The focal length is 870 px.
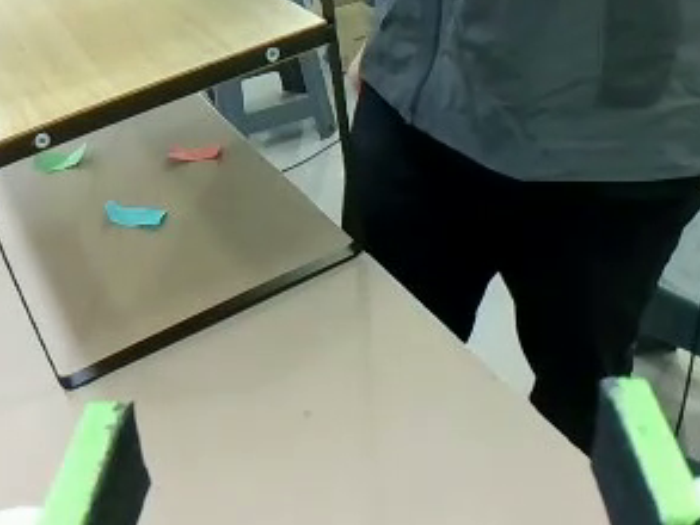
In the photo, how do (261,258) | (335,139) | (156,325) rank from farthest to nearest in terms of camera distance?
(335,139) → (261,258) → (156,325)

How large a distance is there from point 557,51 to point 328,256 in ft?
0.67

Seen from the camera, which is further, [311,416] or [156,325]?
[156,325]

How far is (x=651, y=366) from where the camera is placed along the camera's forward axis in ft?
4.15

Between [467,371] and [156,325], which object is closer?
[467,371]

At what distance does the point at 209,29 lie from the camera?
1.505 feet

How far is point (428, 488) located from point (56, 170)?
0.43m

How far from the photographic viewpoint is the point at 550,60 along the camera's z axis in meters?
0.56

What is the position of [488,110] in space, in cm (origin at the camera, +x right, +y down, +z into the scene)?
(10.0, -10.8, 60.5)

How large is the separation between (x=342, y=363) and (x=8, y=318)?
0.23m

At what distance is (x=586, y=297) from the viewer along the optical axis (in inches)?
28.64

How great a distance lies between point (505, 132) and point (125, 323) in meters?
0.29

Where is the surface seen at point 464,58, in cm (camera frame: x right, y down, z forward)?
(8.2, -14.4, 59.4)

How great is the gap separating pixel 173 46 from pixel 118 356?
185mm

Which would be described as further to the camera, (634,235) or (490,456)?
(634,235)

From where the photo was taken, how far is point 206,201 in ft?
2.02

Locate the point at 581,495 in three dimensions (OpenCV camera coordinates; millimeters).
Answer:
(111, 113, 394)

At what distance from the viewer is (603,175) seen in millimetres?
589

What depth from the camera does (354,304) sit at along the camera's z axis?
51.9 centimetres

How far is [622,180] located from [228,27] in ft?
0.99

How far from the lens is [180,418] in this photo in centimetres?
45.9

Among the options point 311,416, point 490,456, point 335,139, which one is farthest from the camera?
point 335,139

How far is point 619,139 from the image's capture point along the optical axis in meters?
0.57
